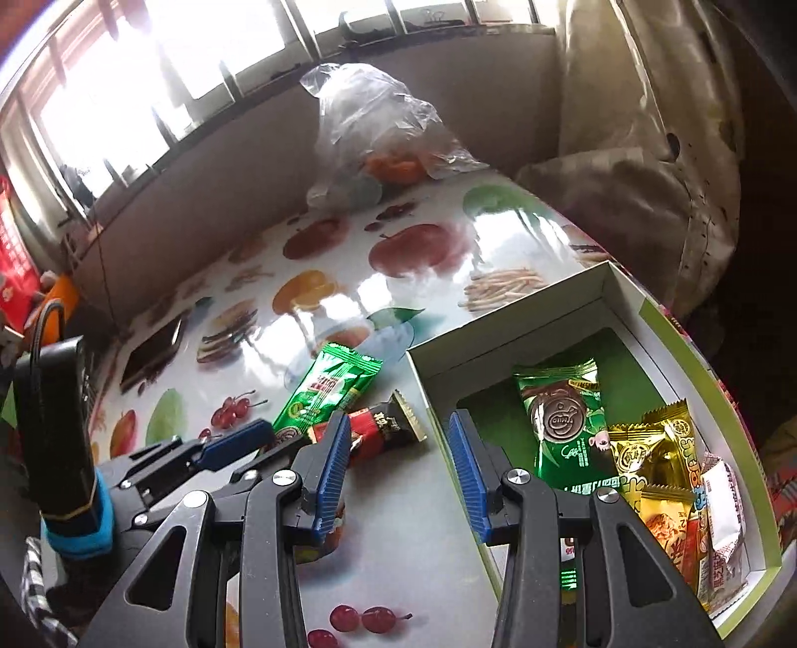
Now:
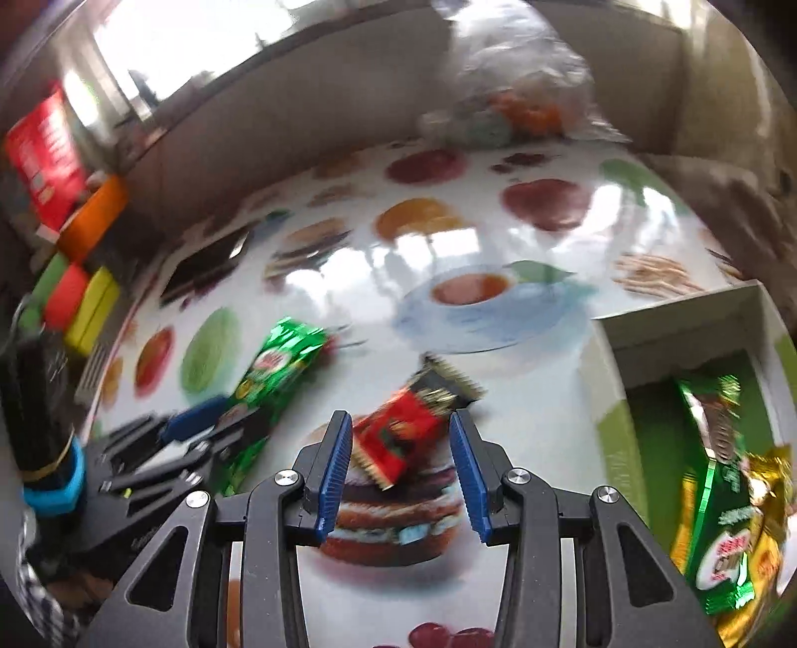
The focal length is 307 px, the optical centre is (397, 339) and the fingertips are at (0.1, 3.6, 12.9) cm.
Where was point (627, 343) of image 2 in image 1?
[459, 359]
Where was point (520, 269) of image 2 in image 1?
[377, 318]
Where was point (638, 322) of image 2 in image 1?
[460, 339]
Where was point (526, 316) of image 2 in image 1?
[383, 355]
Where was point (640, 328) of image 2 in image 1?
[466, 343]
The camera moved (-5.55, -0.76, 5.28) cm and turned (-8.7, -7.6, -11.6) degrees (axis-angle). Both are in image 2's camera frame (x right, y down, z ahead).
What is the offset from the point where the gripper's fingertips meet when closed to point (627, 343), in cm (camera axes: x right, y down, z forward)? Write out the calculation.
Match in image 1: (459, 359)
Lens distortion: too large to triangulate
Depth by eye ≈ 12.5 cm
Right of the camera ≈ 11.8 cm
Down from the camera ≈ 0.2 cm
From the fingertips = (right, down, depth) - fingertips = (11.8, 0.2, 12.5) - (0.1, 3.6, 12.9) = (11.7, -3.4, -0.4) cm
Between the fingers? no
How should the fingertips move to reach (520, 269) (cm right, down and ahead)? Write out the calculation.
Match in image 1: (377, 318)
Lens distortion: too large to triangulate
Depth by eye ≈ 18.7 cm
Right of the camera ≈ 8.1 cm
Down from the camera ≈ -4.6 cm
From the fingertips = (right, down, depth) - fingertips = (8.1, -4.6, 18.7) - (0.1, 3.6, 12.9) = (8.0, -8.2, 5.8) cm
Between the fingers? no
